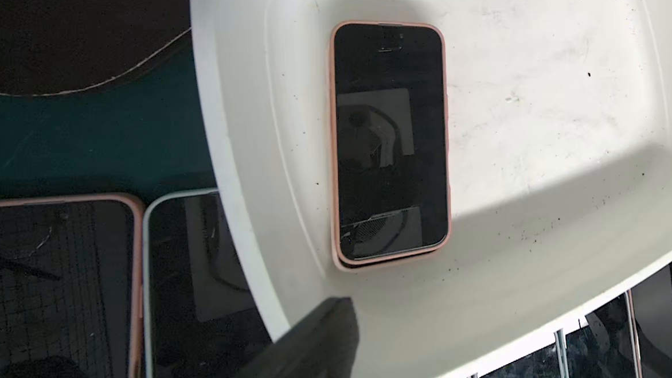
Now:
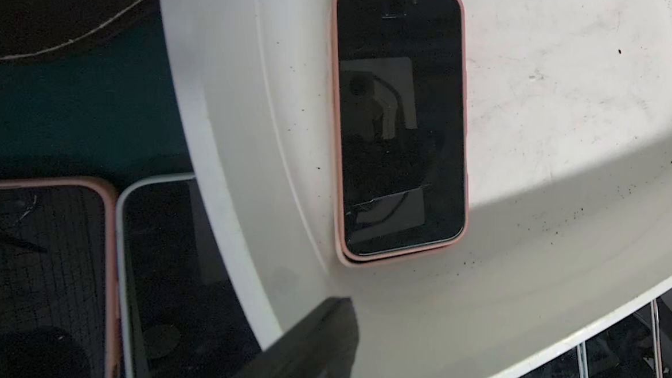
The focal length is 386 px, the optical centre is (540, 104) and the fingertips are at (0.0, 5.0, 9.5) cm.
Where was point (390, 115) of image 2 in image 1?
[388, 145]
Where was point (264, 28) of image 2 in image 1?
[272, 63]
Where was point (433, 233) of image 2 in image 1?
[420, 240]
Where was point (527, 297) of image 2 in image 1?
[508, 297]
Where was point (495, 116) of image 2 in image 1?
[475, 135]
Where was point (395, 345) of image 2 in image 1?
[388, 340]
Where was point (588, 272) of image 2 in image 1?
[564, 274]
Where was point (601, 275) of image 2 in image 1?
[576, 275]
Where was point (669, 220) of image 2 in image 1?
[639, 226]
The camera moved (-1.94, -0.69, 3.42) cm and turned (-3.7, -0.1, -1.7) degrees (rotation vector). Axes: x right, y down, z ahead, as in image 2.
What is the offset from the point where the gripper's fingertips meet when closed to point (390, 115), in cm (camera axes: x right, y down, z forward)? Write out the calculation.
Same point in image 1: (388, 145)
Lens distortion: small, but non-square pixels can throw off triangulation
Estimated depth ≈ 21.9 cm
Right of the camera = (x - centre x) * depth / focal length = (390 - 540) * 21.9 / 386 = -8.5 cm
Down from the camera = (y - centre y) * depth / focal length = (115 - 104) * 21.9 / 386 = 0.6 cm
From the fingertips = (right, down, depth) - fingertips = (-8.5, 0.6, 21.9) - (0.0, 5.0, 9.5) = (-8.5, -4.4, 12.4) cm
Is that point where the fingertips would close? no
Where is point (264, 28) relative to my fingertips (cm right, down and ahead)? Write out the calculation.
Same point in image 1: (272, 63)
Lens distortion: small
Corrected for the turn = (272, 63) rotated by (3.7, 0.1, 1.7) degrees = (272, 30)
Shift in x = 272 - 264 = 8 px, too small to triangulate
Estimated depth ≈ 20.8 cm
Right of the camera ≈ -14.9 cm
Down from the camera ≈ -3.9 cm
From the fingertips = (right, down, depth) - fingertips = (-14.9, -3.9, 20.8) - (0.0, 5.0, 9.5) = (-14.9, -8.9, 11.3) cm
Is that point where the fingertips would close? no
